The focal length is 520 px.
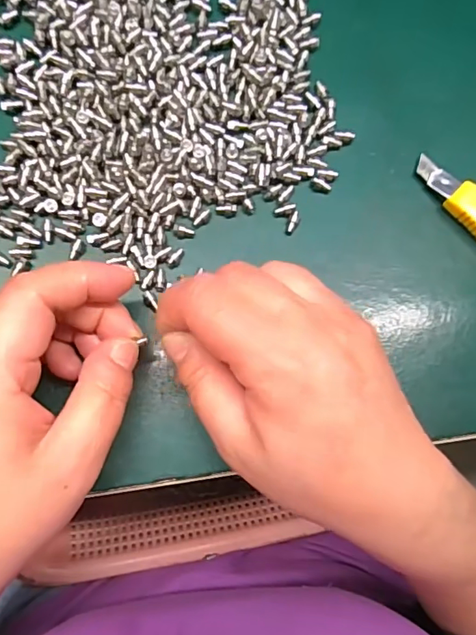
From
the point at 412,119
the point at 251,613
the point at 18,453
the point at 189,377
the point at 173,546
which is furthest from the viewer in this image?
the point at 173,546

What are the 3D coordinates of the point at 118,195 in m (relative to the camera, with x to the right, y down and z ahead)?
(-0.055, -0.053, 0.245)

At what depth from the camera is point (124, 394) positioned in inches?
7.82

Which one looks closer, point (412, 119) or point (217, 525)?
point (412, 119)

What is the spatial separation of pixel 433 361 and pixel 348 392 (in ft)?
0.28

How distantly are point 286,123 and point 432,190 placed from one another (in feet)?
0.25

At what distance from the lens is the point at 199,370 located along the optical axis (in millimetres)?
202

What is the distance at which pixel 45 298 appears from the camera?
0.592 ft

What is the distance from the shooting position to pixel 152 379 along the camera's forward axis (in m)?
0.24

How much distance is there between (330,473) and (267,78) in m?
0.19

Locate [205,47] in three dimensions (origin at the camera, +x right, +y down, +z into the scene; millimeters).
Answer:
(-16, -126, 267)

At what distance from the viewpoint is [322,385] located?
17.6 centimetres

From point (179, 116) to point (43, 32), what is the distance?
77mm

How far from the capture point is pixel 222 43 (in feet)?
0.88

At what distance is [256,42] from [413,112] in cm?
8.3

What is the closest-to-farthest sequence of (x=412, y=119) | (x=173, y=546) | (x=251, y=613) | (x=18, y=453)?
1. (x=18, y=453)
2. (x=251, y=613)
3. (x=412, y=119)
4. (x=173, y=546)

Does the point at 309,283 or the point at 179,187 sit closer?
the point at 309,283

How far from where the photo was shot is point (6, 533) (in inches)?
6.65

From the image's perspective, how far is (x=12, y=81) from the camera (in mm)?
256

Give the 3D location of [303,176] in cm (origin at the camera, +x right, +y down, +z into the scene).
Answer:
(3.0, -6.5, 25.9)

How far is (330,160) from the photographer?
10.41 inches

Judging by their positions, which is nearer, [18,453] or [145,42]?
[18,453]
